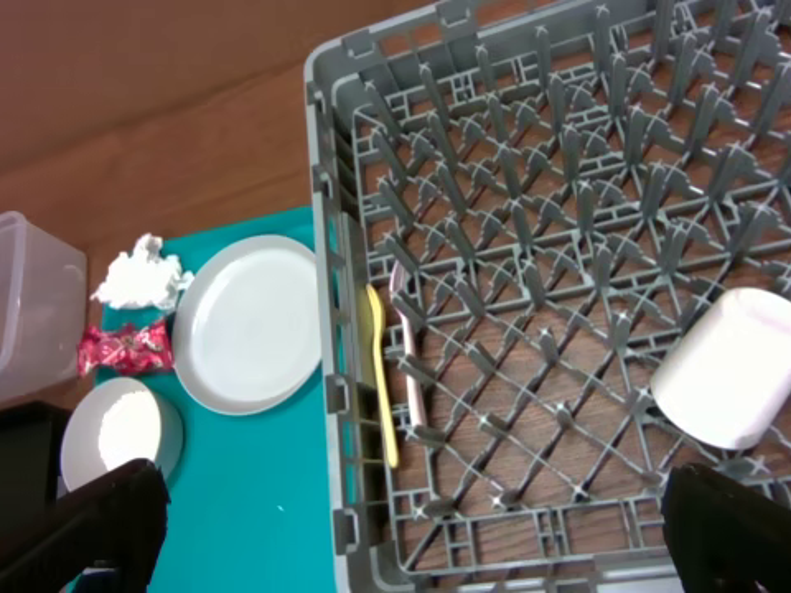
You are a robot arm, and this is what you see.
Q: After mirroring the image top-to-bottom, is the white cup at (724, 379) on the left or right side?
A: Right.
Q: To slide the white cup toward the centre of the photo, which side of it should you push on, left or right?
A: Right.
